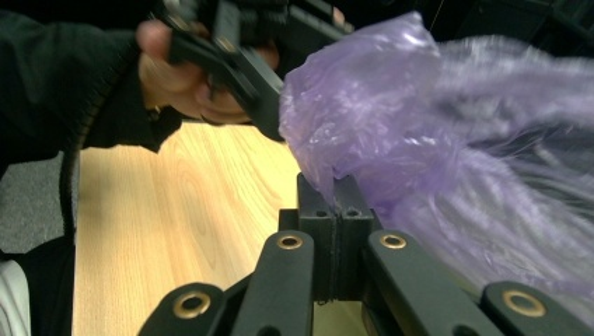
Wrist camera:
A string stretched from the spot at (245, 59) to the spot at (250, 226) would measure 27.7 centimetres.
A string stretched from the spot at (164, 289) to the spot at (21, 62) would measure 23.2 centimetres.
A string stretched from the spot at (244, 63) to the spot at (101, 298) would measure 25.1 centimetres.
